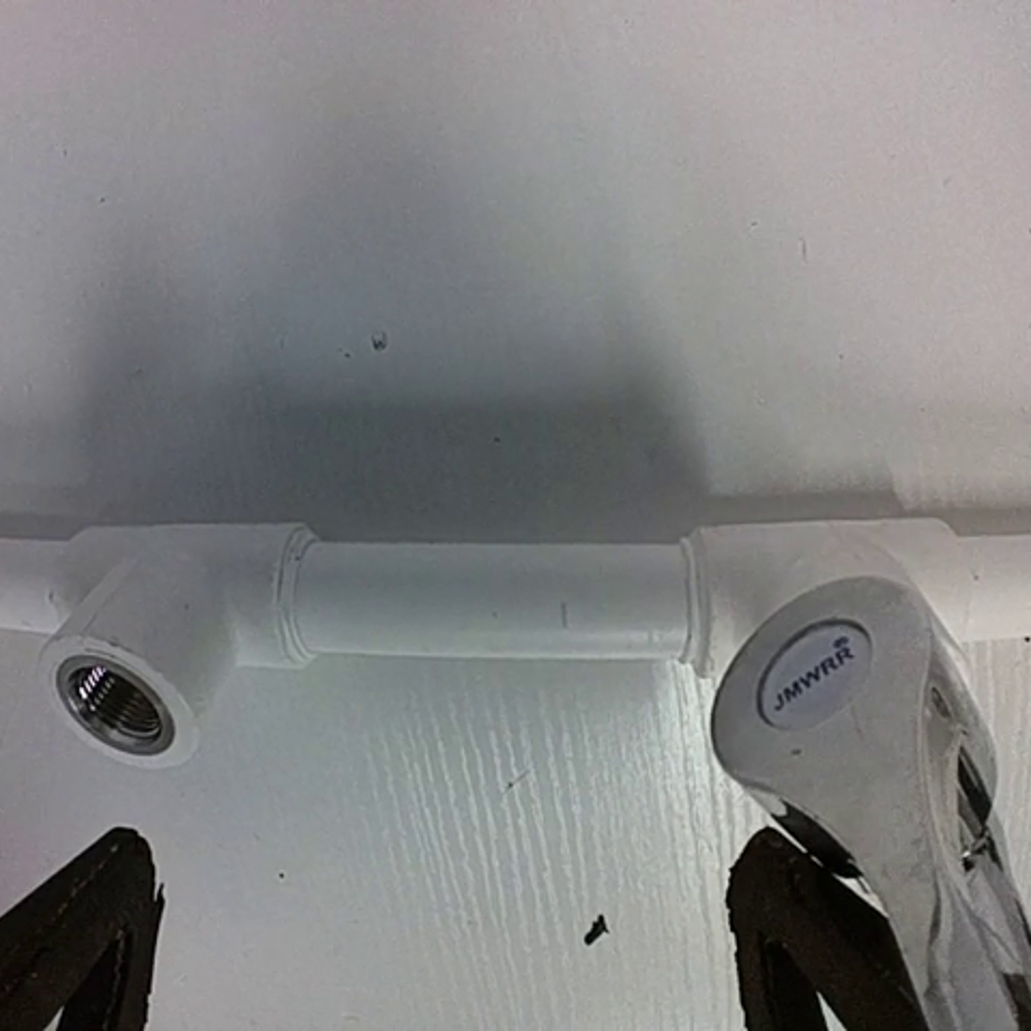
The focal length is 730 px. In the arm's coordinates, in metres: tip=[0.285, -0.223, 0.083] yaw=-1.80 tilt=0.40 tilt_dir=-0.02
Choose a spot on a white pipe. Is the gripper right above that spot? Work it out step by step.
White pipe: pixel (368, 600)
Spot straight below the gripper: (485, 693)
Gap right in the picture ≈ -0.024 m
Gap up in the picture ≈ 0.028 m
Picture right, in the arm's axes = (cos(yaw), sin(yaw)) = (cos(-1.80), sin(-1.80)) = (-0.227, -0.974)
Picture up, in the arm's axes = (-sin(yaw), cos(yaw)) = (0.974, -0.227)
Move = gap right × picture right + gap up × picture up = -0.024 × (-0.227, -0.974) + 0.028 × (0.974, -0.227) = (0.033, 0.017) m
New position = tip + move = (0.285, -0.223) + (0.033, 0.017) = (0.318, -0.206) m
Distance to move = √(0.033² + 0.017²) = 0.037 m
Lined up (within 0.02 m)? 0.037 ≥ 0.02, so no
